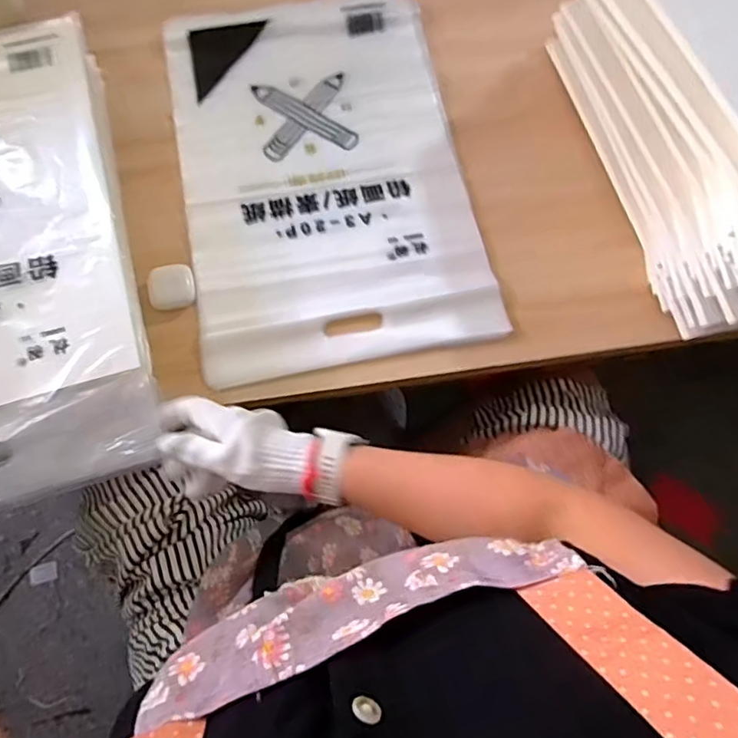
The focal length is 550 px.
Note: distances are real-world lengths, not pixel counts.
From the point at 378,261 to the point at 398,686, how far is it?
45.5 centimetres

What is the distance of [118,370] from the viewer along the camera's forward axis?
46.3 cm

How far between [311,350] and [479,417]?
28.0 centimetres

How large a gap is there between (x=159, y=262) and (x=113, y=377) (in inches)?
7.52

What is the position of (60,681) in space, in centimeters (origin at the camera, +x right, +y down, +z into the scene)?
(-70.7, 70.6, 125.4)

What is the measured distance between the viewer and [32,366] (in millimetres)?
449

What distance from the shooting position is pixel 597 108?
0.656 m

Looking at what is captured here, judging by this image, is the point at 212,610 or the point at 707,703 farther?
the point at 212,610

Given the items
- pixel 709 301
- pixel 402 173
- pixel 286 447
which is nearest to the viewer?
pixel 286 447

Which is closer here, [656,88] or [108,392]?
[108,392]

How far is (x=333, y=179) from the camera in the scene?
641 mm

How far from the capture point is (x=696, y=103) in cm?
51.2

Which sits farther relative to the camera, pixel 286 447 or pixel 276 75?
pixel 276 75

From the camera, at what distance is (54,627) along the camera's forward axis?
1.277 metres

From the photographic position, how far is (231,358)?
577mm

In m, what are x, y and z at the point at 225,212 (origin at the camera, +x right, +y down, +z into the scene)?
(-0.169, -0.184, 0.611)

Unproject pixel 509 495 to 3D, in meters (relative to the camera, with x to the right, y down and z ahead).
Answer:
(0.093, 0.085, 0.406)

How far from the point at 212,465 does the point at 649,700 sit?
1.045ft

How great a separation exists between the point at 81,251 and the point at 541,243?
0.527m

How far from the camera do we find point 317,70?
0.677 m

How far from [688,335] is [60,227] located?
0.648 meters

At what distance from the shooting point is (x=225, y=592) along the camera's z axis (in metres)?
0.537

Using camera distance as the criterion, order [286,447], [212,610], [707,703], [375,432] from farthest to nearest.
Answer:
[375,432] > [212,610] > [286,447] > [707,703]
